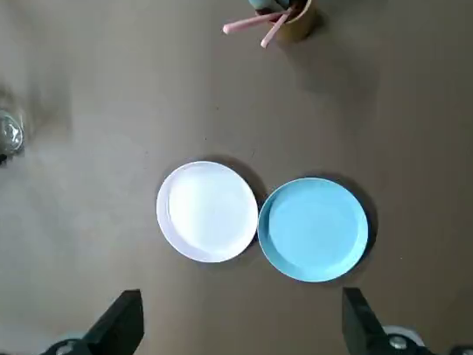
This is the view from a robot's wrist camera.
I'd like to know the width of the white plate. around 18.6cm
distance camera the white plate around 60.4cm
